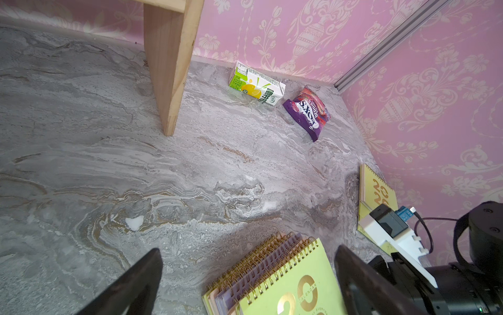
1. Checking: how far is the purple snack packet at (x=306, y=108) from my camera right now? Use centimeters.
48.5 cm
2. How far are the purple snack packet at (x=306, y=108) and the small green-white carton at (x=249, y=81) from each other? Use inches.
7.0 in
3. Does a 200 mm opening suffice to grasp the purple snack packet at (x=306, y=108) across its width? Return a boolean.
True
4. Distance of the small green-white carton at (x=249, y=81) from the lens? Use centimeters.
41.3 cm
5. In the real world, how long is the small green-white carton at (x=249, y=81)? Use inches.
5.5 in
